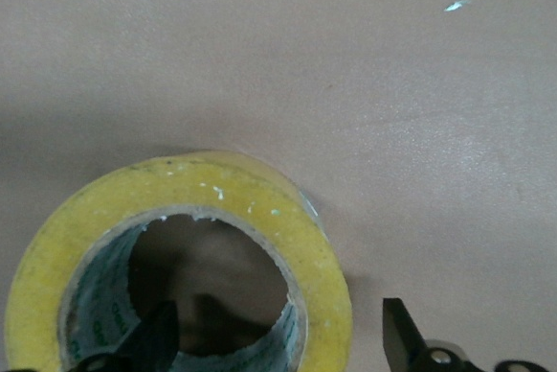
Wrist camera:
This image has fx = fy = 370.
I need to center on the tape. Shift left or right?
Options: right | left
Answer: left
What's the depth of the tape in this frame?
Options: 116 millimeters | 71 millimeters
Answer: 116 millimeters
